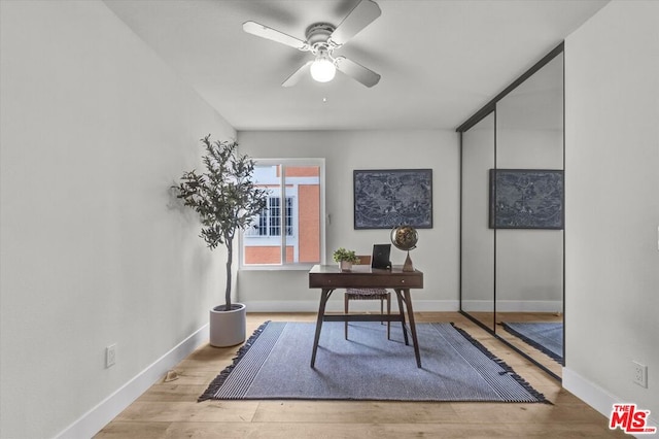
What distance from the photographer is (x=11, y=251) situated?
134cm

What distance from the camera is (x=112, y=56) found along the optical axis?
6.41 feet

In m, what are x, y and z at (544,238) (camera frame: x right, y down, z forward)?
(1.84, 0.16, 2.67)

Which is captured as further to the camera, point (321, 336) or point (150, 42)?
point (321, 336)

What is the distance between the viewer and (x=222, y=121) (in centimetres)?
375

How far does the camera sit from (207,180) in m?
3.34

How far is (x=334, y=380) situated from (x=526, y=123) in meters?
2.74

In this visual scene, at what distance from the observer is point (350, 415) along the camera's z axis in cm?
194

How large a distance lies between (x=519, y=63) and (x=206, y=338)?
3.83 metres

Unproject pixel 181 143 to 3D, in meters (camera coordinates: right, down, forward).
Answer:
(-1.33, -0.68, 2.81)

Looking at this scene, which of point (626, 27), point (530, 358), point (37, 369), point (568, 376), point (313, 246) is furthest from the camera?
point (313, 246)

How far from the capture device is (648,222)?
64.7 inches

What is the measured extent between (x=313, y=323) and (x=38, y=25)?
10.9 ft

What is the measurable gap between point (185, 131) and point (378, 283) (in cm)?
221

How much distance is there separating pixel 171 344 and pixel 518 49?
3593 millimetres

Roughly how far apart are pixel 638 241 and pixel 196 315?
3389mm

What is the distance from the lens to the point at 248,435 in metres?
1.75

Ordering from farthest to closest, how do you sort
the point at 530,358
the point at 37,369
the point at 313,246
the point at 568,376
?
the point at 313,246 → the point at 530,358 → the point at 568,376 → the point at 37,369

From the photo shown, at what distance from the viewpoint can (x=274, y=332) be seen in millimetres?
3410

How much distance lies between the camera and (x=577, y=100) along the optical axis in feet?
7.00

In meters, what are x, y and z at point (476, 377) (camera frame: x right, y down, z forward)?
(1.13, 1.22, 2.40)

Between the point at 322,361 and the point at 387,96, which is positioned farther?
the point at 387,96

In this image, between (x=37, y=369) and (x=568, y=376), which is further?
(x=568, y=376)
